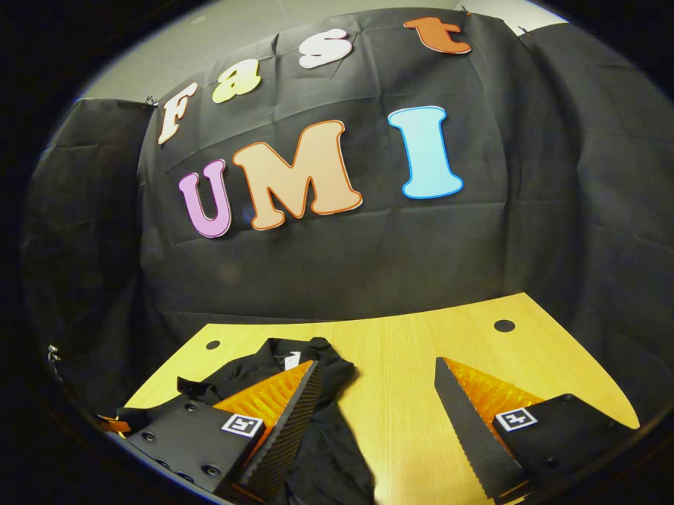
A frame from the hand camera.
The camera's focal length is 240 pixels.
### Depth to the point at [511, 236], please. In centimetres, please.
Maybe 57.9 cm.

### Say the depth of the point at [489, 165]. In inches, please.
It's roughly 21.6 in from the lens.

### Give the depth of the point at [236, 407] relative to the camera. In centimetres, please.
Roughly 8.6 cm from the viewpoint.

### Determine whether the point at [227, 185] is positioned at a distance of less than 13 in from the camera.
nope

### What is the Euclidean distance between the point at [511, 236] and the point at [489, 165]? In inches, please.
roughly 9.6 in

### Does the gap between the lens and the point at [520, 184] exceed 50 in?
nope

